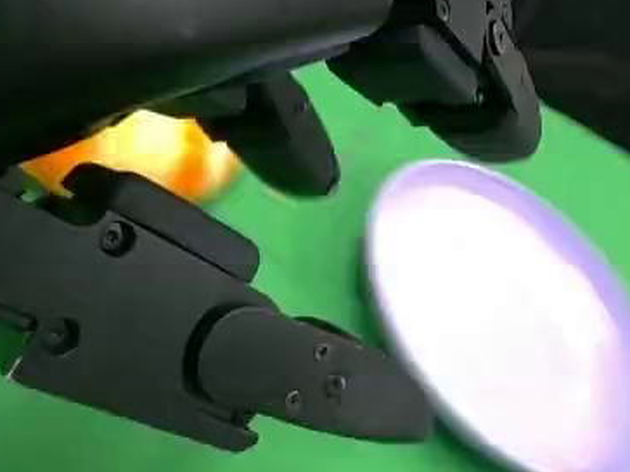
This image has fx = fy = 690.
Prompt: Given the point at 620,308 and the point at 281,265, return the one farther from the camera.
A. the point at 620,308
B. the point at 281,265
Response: A

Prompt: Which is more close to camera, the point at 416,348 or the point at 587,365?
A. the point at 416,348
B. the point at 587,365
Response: A

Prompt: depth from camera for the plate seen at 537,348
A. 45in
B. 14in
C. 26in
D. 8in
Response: B

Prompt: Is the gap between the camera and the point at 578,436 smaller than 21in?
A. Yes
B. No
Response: A

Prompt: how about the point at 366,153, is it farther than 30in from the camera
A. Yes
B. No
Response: B

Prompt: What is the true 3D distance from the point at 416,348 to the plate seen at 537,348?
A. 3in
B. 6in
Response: A

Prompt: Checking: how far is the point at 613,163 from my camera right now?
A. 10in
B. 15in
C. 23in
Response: C

